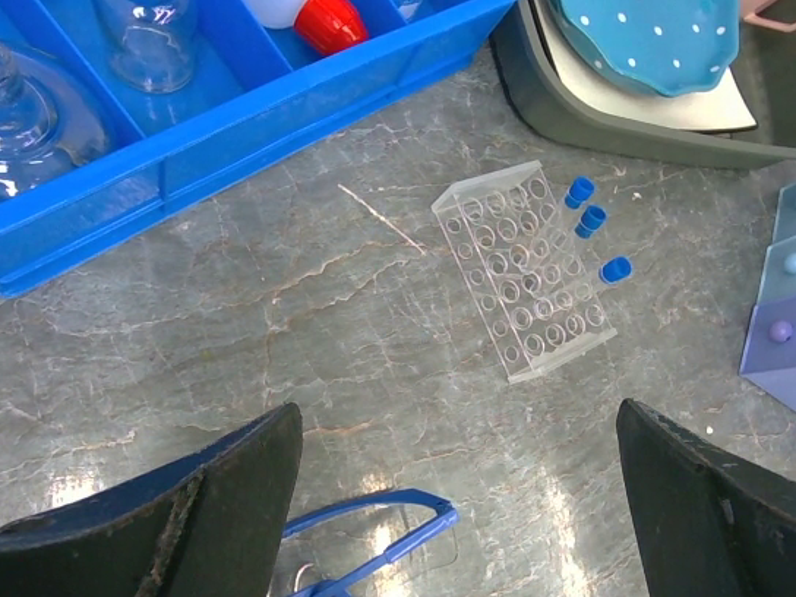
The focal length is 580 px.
Should the end effector go left or right so it's aligned with the blue bin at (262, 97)?
Left.
What is the forward (approach-axis) distance from the jaw tips to the blue bin (cm)?
16.9 centimetres.
